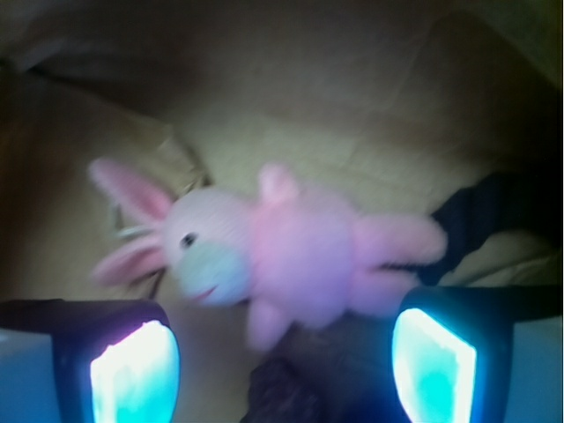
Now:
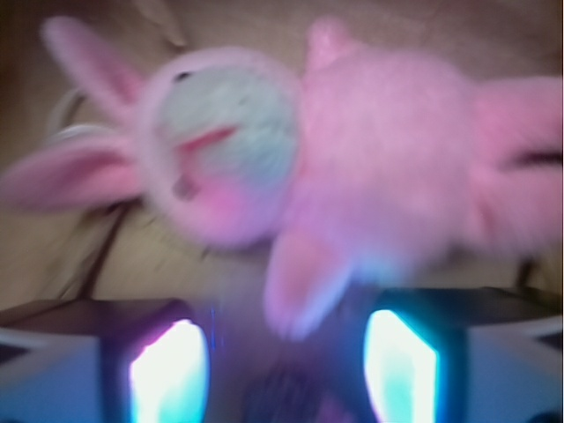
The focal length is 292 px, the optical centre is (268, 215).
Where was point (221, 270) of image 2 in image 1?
[230, 310]
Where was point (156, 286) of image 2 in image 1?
[187, 322]
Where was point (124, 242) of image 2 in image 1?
[163, 293]
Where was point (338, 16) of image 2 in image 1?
[299, 132]
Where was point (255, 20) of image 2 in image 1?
[242, 137]
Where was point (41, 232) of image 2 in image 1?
[105, 287]
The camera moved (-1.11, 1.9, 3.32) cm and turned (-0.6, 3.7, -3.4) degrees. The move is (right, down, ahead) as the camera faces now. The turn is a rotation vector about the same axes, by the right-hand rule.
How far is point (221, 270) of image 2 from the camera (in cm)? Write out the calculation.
Match in image 1: (230, 310)
Lens distortion: small
With the camera's turn undone = (230, 310) rotated by (0.6, -3.7, 3.4) degrees = (205, 305)
Parallax in y = 305 − 270 = 35 px
Pixels from centre = 305 − 215 = 90 px
Depth = (focal length × move down − pixels from centre × move ahead) / parallax = (292 × 1.9 − 90 × 3.32) / 35 = (554.8 − 298.8) / 35 = 256 / 35 = 7.3 cm
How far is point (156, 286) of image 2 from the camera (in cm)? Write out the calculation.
Match in image 1: (187, 322)
Lens distortion: small
With the camera's turn undone = (187, 322) rotated by (0.6, -3.7, 3.4) degrees = (160, 315)
Parallax in y = 315 − 286 = 29 px
Pixels from centre = 315 − 215 = 100 px
Depth = (focal length × move down − pixels from centre × move ahead) / parallax = (292 × 1.9 − 100 × 3.32) / 29 = (554.8 − 332) / 29 = 222.8 / 29 = 7.7 cm
